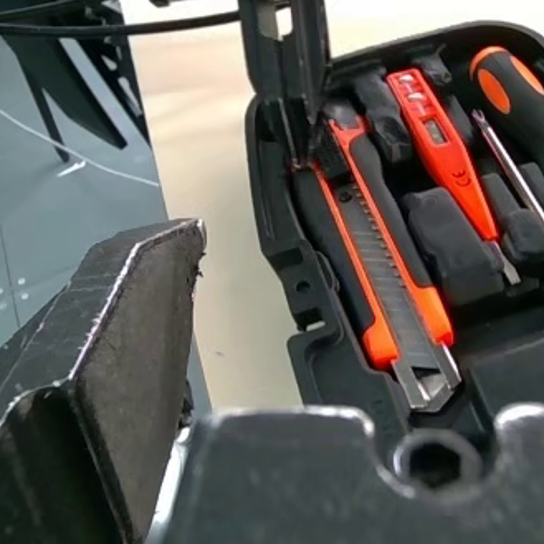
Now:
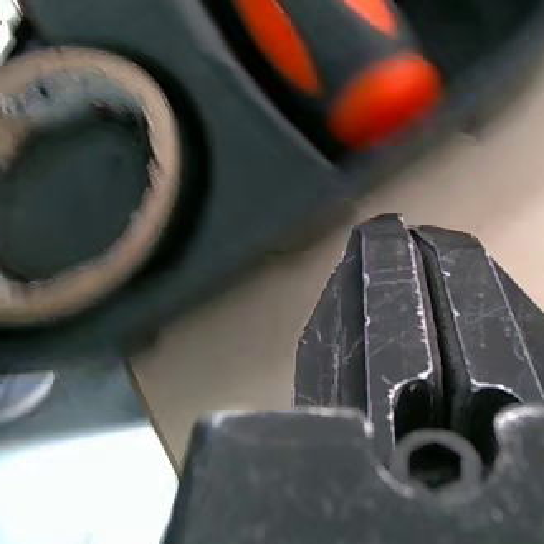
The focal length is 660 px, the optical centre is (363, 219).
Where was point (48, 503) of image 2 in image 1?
out of view
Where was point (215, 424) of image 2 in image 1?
on the gripper
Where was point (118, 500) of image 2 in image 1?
out of view
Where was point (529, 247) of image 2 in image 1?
out of view
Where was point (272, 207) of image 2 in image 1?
out of view
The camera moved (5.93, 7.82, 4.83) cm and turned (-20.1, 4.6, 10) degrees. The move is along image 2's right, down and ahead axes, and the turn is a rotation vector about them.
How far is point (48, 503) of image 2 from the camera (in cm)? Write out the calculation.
In image 1: out of view, so can't triangulate
Depth by eye ≈ 27.2 cm
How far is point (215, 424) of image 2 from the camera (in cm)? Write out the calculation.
In image 1: it moves with the camera, so can't triangulate
Depth by eye ≈ 5.1 cm
